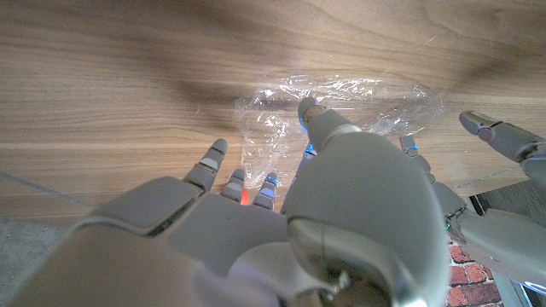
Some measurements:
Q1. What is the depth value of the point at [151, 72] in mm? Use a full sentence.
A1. Seen from the camera, the point at [151, 72] lies at a depth of 158 millimetres.

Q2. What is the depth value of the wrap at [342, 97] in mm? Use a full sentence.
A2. Seen from the camera, the wrap at [342, 97] lies at a depth of 203 millimetres.

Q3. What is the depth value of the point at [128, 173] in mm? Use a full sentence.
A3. Seen from the camera, the point at [128, 173] lies at a depth of 317 millimetres.

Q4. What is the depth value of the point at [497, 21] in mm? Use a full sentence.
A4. Seen from the camera, the point at [497, 21] lies at a depth of 146 millimetres.

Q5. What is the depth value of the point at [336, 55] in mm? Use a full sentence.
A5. Seen from the camera, the point at [336, 55] lies at a depth of 158 millimetres.

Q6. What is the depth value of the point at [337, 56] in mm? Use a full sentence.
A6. Seen from the camera, the point at [337, 56] lies at a depth of 160 millimetres.

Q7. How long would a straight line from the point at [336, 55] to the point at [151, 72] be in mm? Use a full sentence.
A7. Between the point at [336, 55] and the point at [151, 72], the distance is 155 millimetres.

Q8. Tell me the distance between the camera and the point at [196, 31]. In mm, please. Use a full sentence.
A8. The z-distance from the camera to the point at [196, 31] is 134 millimetres.

